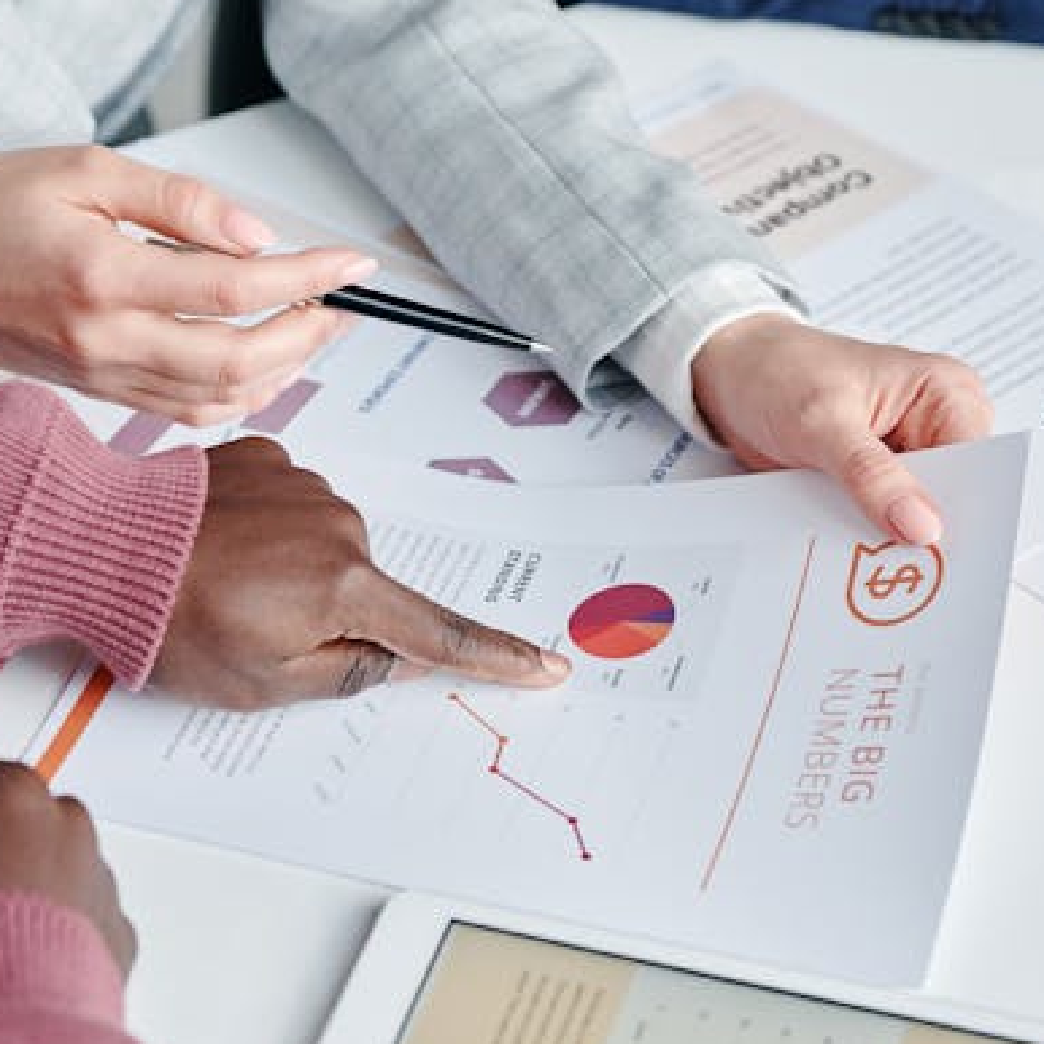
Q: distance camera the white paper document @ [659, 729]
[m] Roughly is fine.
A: 1.00 metres.
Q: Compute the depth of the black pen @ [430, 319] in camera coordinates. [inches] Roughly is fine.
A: 44 inches.
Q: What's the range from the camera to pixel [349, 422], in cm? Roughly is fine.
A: 113 centimetres.
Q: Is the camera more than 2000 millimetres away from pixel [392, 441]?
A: No.
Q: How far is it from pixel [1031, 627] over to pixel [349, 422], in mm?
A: 230 millimetres.
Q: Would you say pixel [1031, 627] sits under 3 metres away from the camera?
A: Yes.
